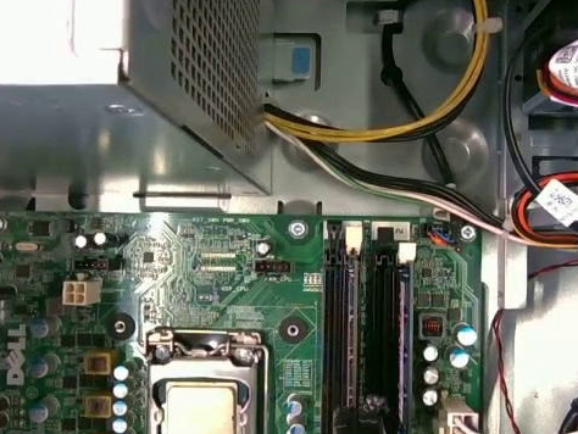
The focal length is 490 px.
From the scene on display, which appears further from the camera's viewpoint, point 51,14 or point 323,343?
point 323,343

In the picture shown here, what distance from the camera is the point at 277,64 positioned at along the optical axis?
22.5 centimetres

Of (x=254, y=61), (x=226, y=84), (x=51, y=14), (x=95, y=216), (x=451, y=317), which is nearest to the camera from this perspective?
(x=51, y=14)

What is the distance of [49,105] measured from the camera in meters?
0.083

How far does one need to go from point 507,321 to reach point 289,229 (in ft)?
0.350

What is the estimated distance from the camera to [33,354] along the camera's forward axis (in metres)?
0.216

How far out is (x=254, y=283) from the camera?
0.687 ft

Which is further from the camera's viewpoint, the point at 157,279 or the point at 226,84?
the point at 157,279

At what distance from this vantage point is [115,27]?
0.232 ft

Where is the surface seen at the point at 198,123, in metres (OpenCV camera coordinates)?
(-0.020, -0.020, 0.108)

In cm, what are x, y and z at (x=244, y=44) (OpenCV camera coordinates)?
(-1.4, -5.6, 16.0)

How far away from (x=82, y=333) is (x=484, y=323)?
177mm

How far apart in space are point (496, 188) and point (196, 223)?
13.3 centimetres

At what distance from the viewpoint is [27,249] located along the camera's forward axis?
0.719 feet

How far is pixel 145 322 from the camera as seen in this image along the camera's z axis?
21.2 cm

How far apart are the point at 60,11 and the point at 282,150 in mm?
152

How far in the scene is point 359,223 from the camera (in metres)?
0.201

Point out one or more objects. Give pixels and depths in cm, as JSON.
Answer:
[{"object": "power supply", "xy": [14, 3], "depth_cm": 7.2}]
